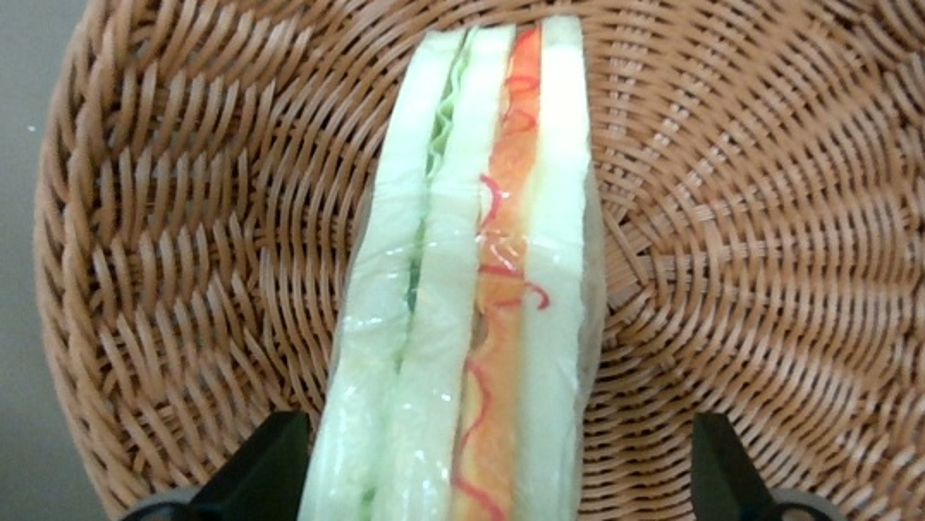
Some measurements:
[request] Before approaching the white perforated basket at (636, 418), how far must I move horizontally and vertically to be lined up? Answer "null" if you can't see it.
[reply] null
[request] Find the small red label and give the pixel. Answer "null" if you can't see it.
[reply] null
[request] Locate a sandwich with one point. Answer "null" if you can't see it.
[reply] (489, 305)
